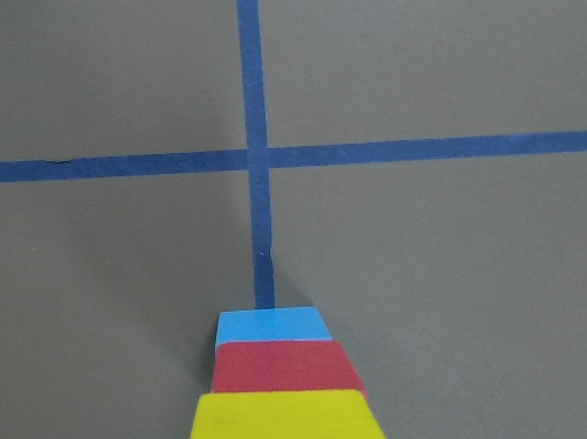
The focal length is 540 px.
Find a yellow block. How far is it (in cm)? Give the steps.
Pixel: (297, 434)
Endpoints: (191, 434), (382, 434)
Span in the image = 382 - 191 = 191 px
Physical span ≈ 5.1 cm
Distance = focal length × physical span / span in the image = 540 × 5.1 / 191 = 14.4 cm
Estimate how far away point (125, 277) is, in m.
0.27
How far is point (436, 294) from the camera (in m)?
0.27
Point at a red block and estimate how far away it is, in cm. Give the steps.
Pixel: (276, 364)
Endpoints: (215, 366), (353, 368)
Span in the image = √((353 - 215)² + (368 - 366)²) = 138 px
Physical span ≈ 4.9 cm
Distance = focal length × physical span / span in the image = 540 × 4.9 / 138 = 19.2 cm
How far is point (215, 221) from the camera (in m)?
0.27
